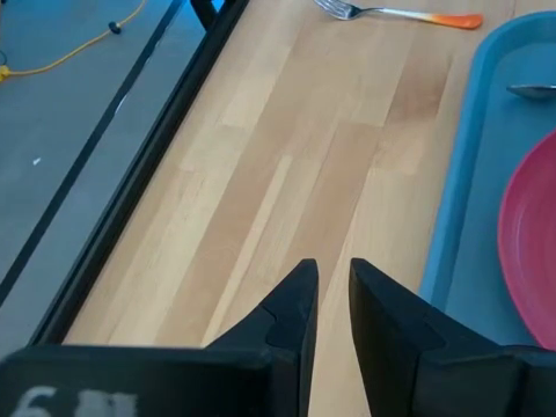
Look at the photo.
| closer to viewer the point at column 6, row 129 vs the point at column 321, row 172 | the point at column 321, row 172 |
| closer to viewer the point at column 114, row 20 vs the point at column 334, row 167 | the point at column 334, row 167 |
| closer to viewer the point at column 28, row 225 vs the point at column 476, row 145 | the point at column 476, row 145 |
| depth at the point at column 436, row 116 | 15 inches |
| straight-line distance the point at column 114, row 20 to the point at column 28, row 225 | 54 inches |
